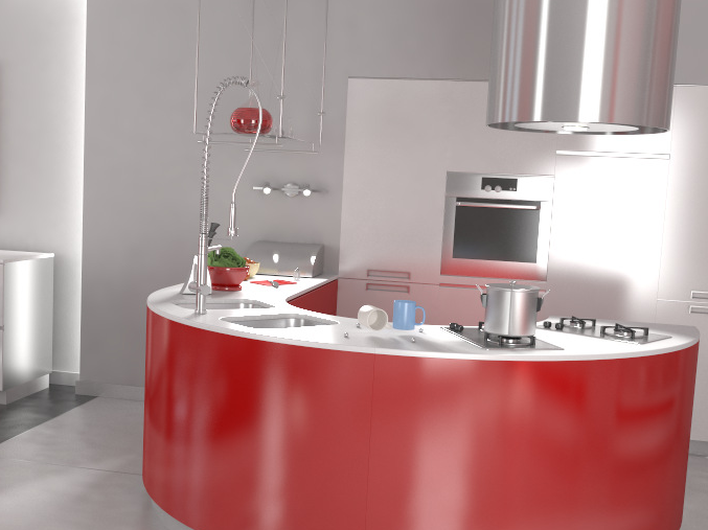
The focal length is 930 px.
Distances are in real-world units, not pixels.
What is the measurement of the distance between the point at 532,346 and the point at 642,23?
1.13 m

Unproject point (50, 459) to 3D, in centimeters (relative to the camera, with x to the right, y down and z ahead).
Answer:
(-149, 96, 448)

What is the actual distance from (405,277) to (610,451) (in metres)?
2.35

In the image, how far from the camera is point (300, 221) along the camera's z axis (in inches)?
217

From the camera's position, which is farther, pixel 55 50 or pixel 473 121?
pixel 55 50

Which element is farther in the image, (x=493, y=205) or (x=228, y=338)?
(x=493, y=205)

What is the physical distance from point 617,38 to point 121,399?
12.7 feet

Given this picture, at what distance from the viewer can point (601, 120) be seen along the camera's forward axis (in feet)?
10.2

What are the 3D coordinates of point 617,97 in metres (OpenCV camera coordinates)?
(0.87, -0.55, 3.11)

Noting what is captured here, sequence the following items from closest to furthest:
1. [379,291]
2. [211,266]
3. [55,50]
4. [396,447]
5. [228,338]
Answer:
[396,447]
[228,338]
[211,266]
[379,291]
[55,50]

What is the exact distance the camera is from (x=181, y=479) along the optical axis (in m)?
3.49

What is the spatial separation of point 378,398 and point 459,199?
249 centimetres

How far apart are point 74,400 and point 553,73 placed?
379 cm

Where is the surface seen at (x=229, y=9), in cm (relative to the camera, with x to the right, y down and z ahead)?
(-74, -151, 550)

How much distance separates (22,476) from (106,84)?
8.37 feet

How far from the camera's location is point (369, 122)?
213 inches

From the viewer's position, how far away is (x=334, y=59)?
17.8 ft

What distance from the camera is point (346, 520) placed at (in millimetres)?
3112

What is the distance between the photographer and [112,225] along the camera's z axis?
573 cm

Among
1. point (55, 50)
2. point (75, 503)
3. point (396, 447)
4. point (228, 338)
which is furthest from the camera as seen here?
point (55, 50)

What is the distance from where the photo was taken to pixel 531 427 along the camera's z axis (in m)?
3.10

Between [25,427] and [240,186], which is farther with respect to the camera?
[240,186]

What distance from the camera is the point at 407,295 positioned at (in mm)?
5445
